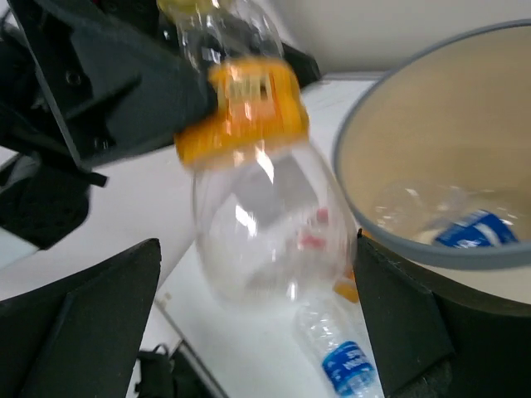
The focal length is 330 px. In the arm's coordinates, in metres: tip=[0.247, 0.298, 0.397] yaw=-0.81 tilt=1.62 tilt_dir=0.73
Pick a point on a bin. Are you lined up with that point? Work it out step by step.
Bin: pixel (415, 244)
Going straight down, the gripper lands: below the picture
Error right in the picture ≈ 0.055 m
Error up in the picture ≈ 0.052 m
Picture right, in the arm's axes = (cos(yaw), sin(yaw)) = (cos(-0.81), sin(-0.81)) = (0.689, -0.724)
Picture up, in the arm's axes = (-sin(yaw), cos(yaw)) = (0.724, 0.689)
Move = error right × picture right + error up × picture up = 0.055 × (0.689, -0.724) + 0.052 × (0.724, 0.689) = (0.076, -0.004) m
Goal = tip + move = (0.247, 0.298) + (0.076, -0.004) = (0.323, 0.294) m
Distance to move = √(0.076² + (-0.004)²) = 0.076 m
Lined up (within 0.02 m)? 0.076 ≥ 0.02, so no
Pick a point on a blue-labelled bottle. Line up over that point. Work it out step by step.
Blue-labelled bottle: pixel (344, 361)
Going straight down, the gripper lands: below the picture
Error right in the picture ≈ -0.082 m
Error up in the picture ≈ 0.044 m
Picture right, in the arm's axes = (cos(yaw), sin(yaw)) = (cos(-0.81), sin(-0.81)) = (0.689, -0.724)
Picture up, in the arm's axes = (-sin(yaw), cos(yaw)) = (0.724, 0.689)
Move = error right × picture right + error up × picture up = -0.082 × (0.689, -0.724) + 0.044 × (0.724, 0.689) = (-0.025, 0.090) m
Goal = tip + move = (0.247, 0.298) + (-0.025, 0.090) = (0.222, 0.388) m
Distance to move = √((-0.025)² + 0.090²) = 0.093 m
Lined up before moving (within 0.02 m)? 0.093 ≥ 0.02, so no
